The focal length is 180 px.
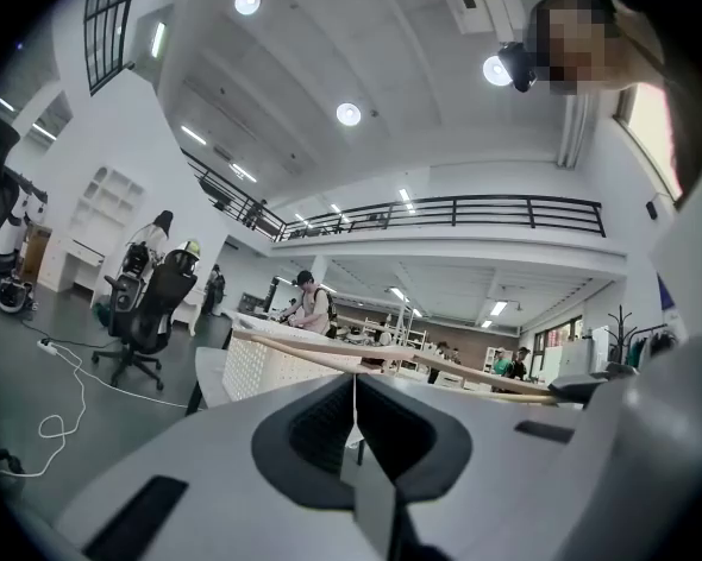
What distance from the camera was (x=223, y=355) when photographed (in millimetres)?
617

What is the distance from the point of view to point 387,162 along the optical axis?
432.3 cm

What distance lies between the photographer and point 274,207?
6.99 m

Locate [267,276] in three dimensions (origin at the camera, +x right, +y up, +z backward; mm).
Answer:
(-2931, 161, -5963)

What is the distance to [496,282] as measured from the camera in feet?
9.33

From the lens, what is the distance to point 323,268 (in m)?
4.03

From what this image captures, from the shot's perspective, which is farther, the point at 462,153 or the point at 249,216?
the point at 249,216

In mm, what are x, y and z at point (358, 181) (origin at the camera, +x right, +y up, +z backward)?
(227, 2891, -4886)

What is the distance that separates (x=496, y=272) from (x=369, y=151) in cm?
451.7

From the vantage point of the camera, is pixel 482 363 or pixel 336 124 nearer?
pixel 336 124

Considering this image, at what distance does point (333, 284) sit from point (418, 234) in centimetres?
386.9

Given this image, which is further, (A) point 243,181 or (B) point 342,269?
(A) point 243,181

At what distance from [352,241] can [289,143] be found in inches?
168.87

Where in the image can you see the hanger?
[383, 354]

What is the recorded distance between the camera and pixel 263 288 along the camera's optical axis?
5.86m

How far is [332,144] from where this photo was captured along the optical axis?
464.5 cm

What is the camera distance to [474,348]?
225.14 inches

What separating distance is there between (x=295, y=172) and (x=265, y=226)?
2305 millimetres
